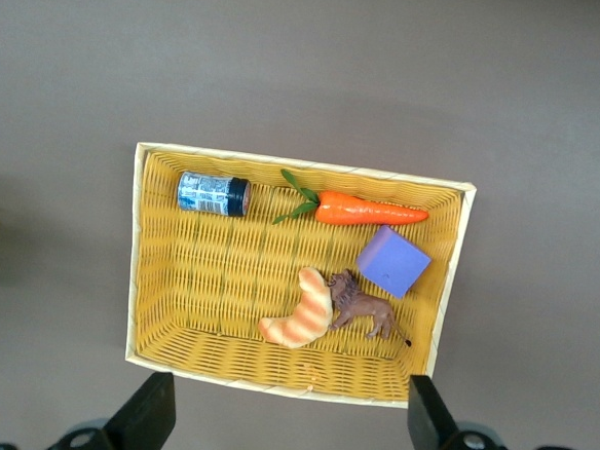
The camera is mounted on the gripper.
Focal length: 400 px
How much left-right adjustment before the fingers are lined up with the yellow basket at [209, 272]?

left: 13.9 cm

Fingertips to the croissant: how far?

around 35.8 cm

In the direction the gripper is pointing, how far off is the yellow basket?

around 37.7 cm

